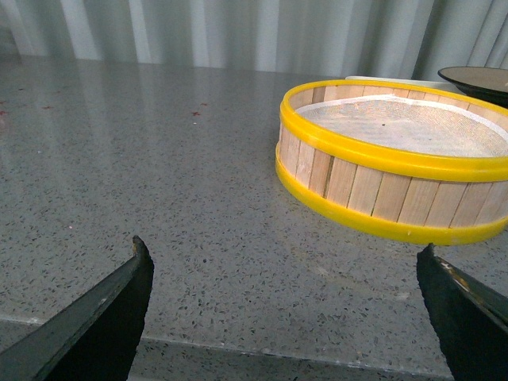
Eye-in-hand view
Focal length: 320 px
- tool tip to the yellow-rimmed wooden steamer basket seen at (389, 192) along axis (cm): 10.9
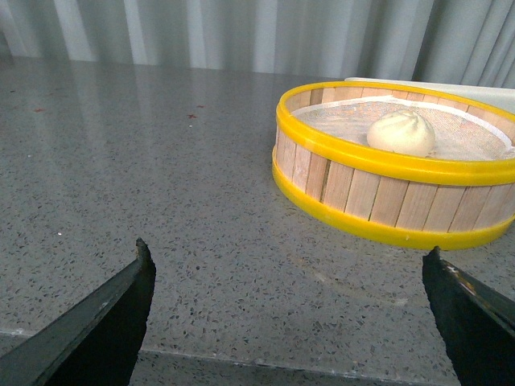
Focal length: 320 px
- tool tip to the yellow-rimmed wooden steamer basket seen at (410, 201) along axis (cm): 10.2
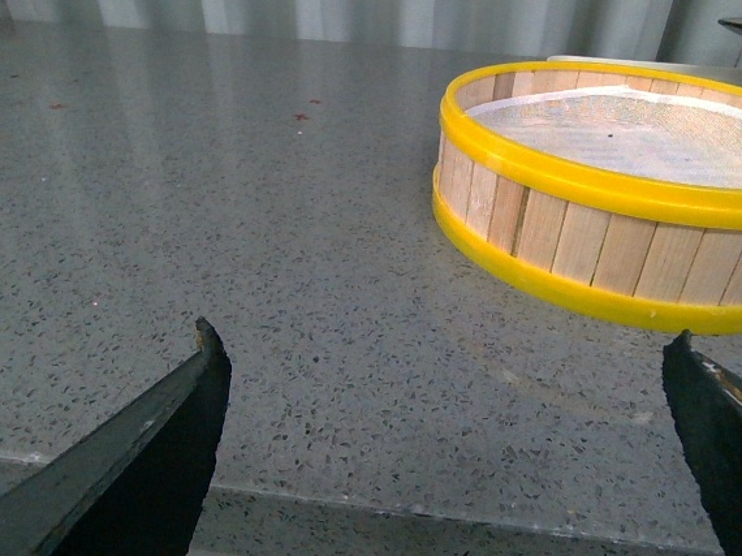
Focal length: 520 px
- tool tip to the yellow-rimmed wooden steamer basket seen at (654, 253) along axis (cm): 10.3
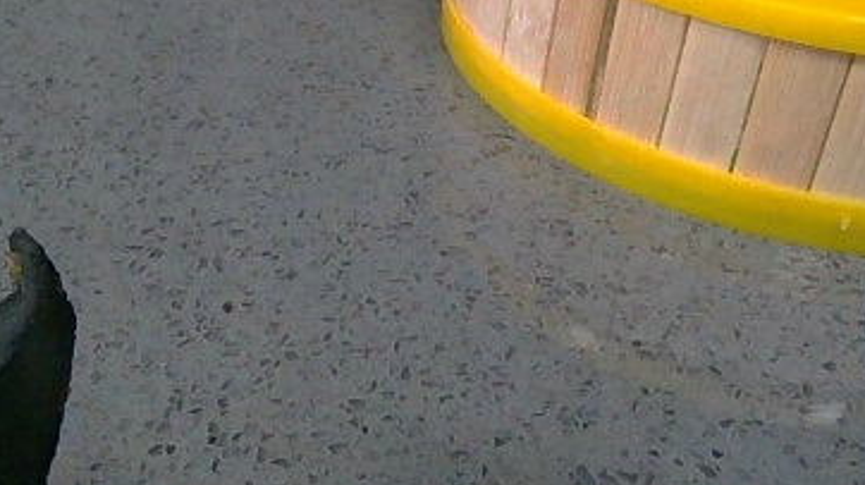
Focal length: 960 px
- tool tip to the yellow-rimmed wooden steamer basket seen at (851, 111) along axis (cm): 10.3
